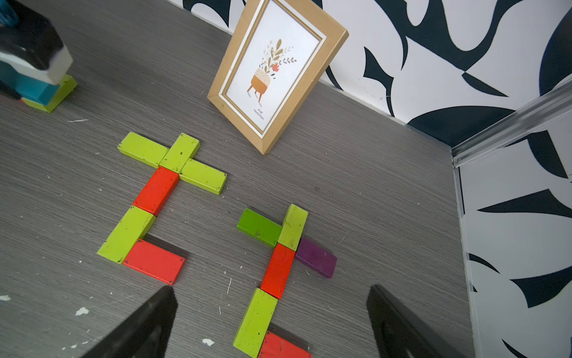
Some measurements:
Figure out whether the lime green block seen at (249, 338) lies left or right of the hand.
Left
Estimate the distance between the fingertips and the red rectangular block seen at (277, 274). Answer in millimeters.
Roughly 174mm
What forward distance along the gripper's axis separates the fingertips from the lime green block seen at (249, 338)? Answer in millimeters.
Roughly 65mm
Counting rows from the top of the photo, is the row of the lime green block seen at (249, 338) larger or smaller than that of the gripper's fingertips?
Larger
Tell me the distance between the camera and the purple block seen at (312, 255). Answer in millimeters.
Roughly 281mm
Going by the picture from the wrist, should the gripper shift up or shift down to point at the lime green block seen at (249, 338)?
Down
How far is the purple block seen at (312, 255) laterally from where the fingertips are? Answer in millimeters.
Right: 50mm
